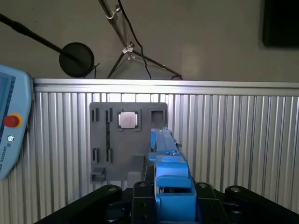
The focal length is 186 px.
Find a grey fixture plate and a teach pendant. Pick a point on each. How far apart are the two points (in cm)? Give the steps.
Grey fixture plate: pixel (140, 140), depth ~ 49.1 cm
Teach pendant: pixel (11, 131), depth ~ 46.5 cm
Difference in the image plane ~ 32.8 cm
Depth difference = 49.1 - 46.5 = 2.6 cm
Distance = sqrt(difference in the image plane**2 + depth difference**2) = sqrt(32.8**2 + 2.6**2) = 32.9 cm
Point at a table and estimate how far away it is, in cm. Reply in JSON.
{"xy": [233, 140], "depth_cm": 50.3}
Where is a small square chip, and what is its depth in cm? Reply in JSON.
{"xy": [128, 119], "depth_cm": 47.5}
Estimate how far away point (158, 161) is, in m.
0.12
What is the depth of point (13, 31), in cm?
123.9
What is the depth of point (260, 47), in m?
1.27
